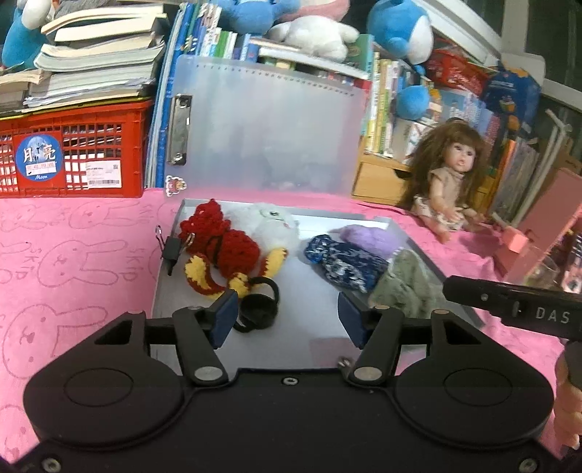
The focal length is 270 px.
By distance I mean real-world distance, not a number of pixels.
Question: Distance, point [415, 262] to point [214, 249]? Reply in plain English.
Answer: A straight line from point [415, 262] to point [214, 249] would be 18.7cm long.

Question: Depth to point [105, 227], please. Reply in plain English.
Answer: Point [105, 227] sits 28.2cm from the camera.

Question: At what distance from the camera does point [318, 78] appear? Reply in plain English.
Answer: The camera sees point [318, 78] at a depth of 39.0cm.

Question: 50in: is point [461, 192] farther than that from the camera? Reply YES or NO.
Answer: NO

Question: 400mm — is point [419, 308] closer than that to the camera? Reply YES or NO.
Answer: YES

